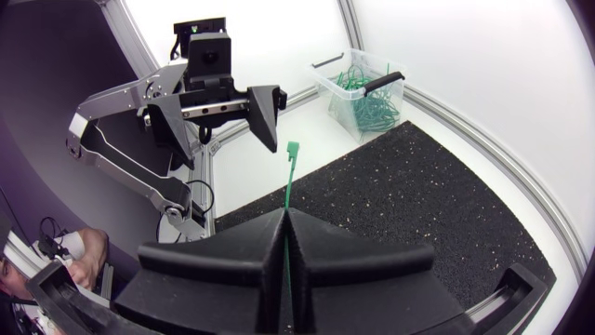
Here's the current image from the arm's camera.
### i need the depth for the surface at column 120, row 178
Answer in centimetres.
The depth is 33.0 cm.

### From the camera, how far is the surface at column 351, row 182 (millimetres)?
It's 450 mm away.

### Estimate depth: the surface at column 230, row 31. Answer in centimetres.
Somewhere near 60.0 cm.

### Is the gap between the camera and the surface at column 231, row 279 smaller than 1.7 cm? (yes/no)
no

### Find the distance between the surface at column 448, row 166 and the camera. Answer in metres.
That's 0.373 m.

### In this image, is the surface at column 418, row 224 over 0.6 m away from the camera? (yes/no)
no

